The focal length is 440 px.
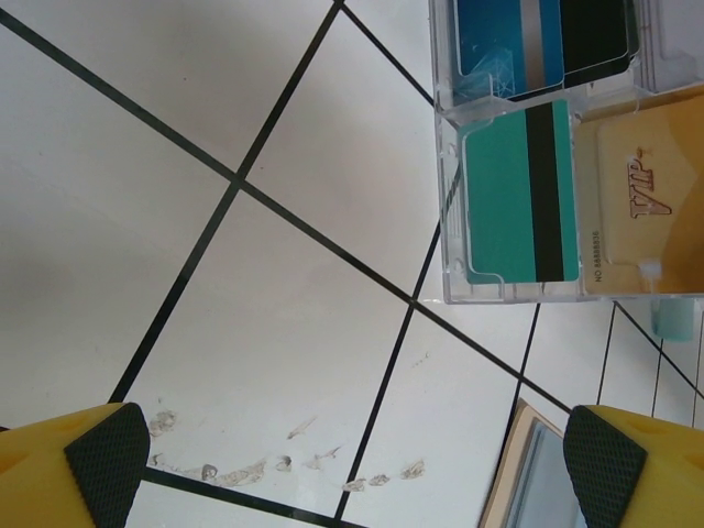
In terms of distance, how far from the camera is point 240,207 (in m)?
0.159

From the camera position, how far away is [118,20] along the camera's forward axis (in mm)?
138

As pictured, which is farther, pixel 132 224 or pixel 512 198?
pixel 512 198

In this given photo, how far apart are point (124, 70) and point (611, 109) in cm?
21.1

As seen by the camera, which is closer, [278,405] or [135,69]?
[135,69]

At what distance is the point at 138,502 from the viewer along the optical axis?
132mm

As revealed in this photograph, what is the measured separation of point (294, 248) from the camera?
0.172 m

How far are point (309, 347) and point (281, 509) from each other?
61 millimetres

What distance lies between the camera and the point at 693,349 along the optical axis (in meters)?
0.443

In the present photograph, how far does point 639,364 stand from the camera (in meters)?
0.361

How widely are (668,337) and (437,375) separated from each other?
0.932 ft

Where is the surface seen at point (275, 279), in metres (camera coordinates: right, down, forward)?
(-0.028, 0.005, 0.166)

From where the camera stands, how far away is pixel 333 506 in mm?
175

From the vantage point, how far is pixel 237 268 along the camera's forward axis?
0.515ft

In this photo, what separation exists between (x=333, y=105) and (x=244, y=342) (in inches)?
4.20

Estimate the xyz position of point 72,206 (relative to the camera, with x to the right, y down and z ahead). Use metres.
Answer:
(-0.082, -0.018, 0.128)

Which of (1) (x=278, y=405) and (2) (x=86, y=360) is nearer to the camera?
(2) (x=86, y=360)

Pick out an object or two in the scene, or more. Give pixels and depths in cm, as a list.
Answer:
- gold VIP card [649,198]: 20.2 cm
- teal card [516,198]: 21.2 cm
- dark card [601,33]: 19.7 cm
- blue card [495,45]: 21.9 cm
